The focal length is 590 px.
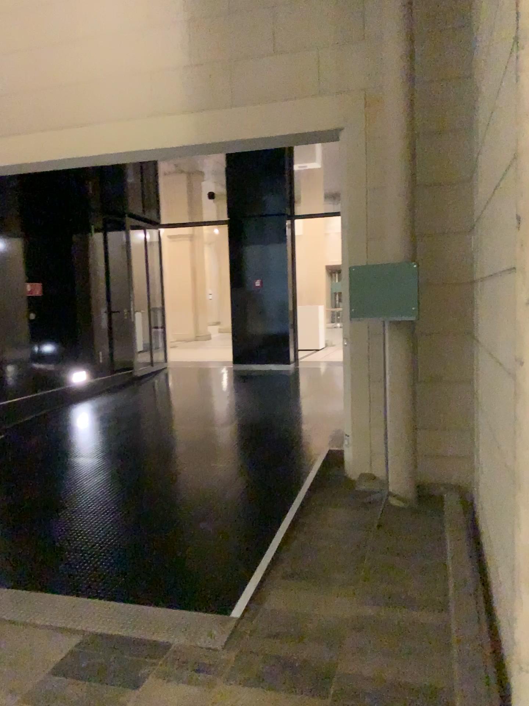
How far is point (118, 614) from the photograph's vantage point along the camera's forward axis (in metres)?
2.95

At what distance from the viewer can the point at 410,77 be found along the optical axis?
420cm

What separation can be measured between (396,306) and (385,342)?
34cm

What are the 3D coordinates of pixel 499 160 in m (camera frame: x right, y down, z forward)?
(1.00, -0.82, 2.52)

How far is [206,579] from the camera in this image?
129 inches

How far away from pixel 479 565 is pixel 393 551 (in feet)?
1.88

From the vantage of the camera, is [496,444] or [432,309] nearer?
[496,444]

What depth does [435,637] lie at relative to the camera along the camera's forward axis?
2.67m

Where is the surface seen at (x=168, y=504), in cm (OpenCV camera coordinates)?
(-70, 111, 424)

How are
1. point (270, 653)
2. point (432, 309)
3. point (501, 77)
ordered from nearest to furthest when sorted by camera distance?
point (501, 77), point (270, 653), point (432, 309)

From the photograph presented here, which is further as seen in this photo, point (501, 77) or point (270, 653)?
point (270, 653)

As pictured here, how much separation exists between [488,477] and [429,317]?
7.17 feet

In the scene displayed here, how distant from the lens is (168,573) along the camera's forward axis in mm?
3334

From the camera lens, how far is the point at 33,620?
9.53ft

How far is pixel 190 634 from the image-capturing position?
9.12 feet

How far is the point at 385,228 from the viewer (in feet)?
14.0

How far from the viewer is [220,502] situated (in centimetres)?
428

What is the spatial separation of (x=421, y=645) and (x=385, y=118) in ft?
11.2

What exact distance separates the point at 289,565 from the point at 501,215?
231 centimetres

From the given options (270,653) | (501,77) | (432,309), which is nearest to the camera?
(501,77)

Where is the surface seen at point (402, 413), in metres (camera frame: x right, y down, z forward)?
(1.03, 0.47, 4.41)

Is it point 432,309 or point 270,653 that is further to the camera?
point 432,309

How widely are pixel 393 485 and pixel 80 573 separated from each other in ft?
7.73
